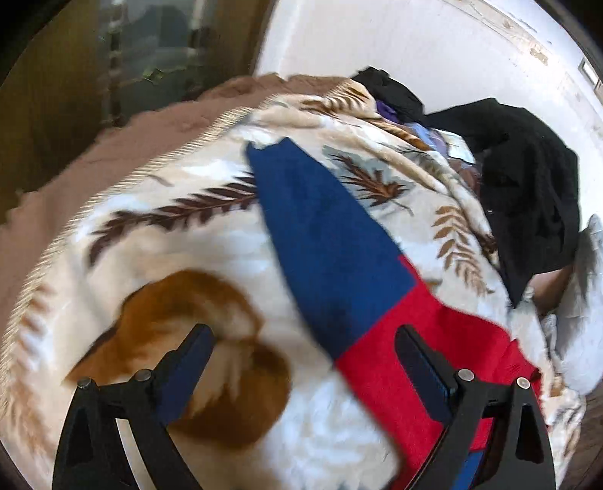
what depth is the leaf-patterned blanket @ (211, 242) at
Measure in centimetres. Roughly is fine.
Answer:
16
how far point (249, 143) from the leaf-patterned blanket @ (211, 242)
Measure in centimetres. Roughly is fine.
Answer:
14
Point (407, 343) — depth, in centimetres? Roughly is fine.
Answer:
9
